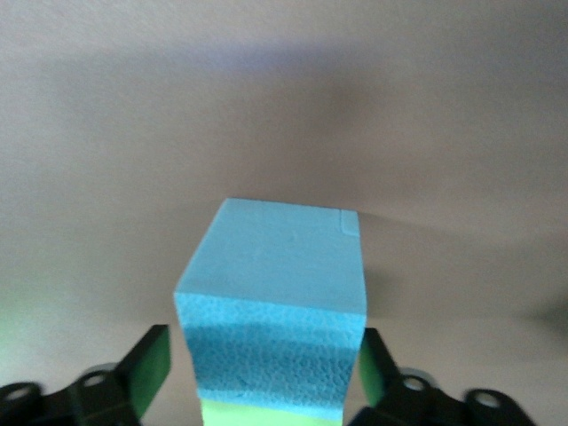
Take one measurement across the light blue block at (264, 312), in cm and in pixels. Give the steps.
Real span ≈ 5.8 cm
Edges: (177, 312), (366, 312)
Span in the image = 366 - 177 = 189 px
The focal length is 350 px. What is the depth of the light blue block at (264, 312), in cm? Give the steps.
Distance from the camera = focal length · real span / span in the image = 350 · 5.8 / 189 = 10.7 cm
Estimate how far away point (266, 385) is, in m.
0.122
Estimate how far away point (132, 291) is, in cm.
19.3
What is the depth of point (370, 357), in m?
0.130
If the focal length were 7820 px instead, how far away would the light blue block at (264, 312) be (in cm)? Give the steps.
Distance from the camera = focal length · real span / span in the image = 7820 · 5.8 / 189 = 240.0 cm
